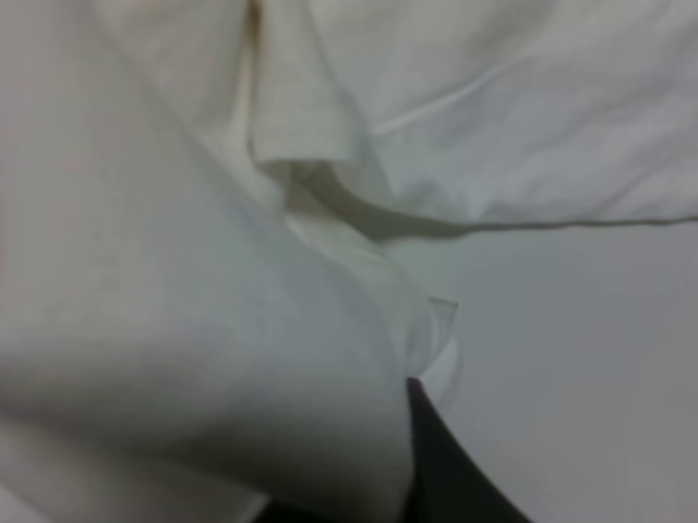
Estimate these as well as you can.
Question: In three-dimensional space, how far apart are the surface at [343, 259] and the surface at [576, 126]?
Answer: Around 0.063m.

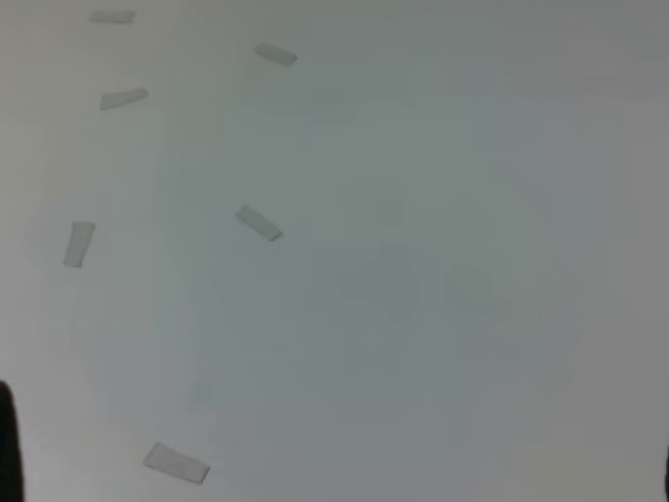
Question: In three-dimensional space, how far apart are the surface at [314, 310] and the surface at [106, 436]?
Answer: Around 0.114m.

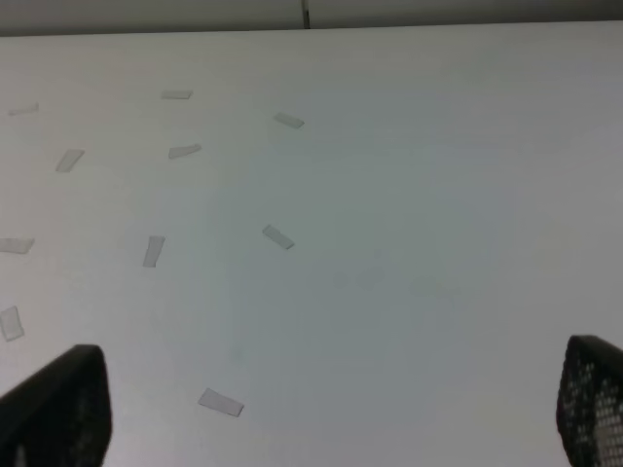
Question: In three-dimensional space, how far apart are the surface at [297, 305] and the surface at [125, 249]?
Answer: Around 0.149m.

